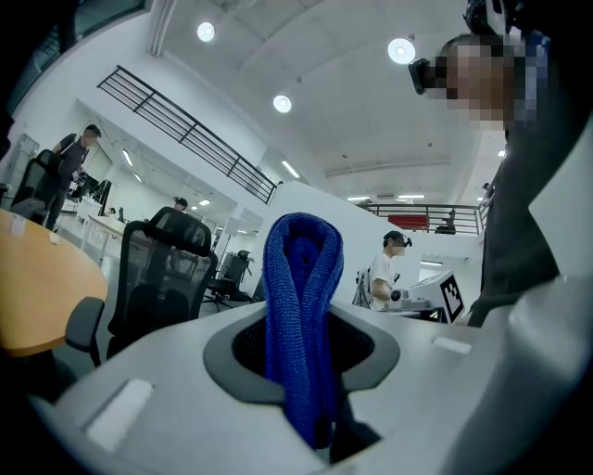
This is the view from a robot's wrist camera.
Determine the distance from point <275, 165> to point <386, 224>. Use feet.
17.0 feet.
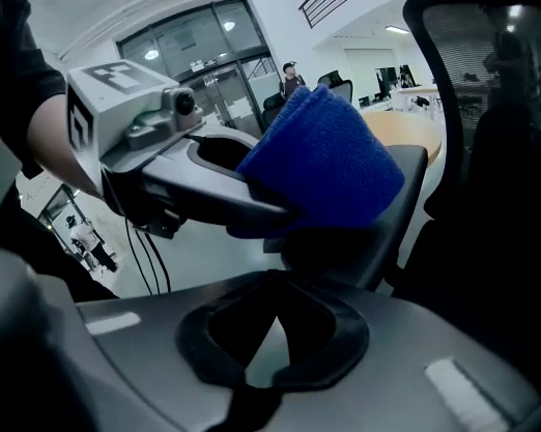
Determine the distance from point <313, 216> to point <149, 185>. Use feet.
0.4 feet.
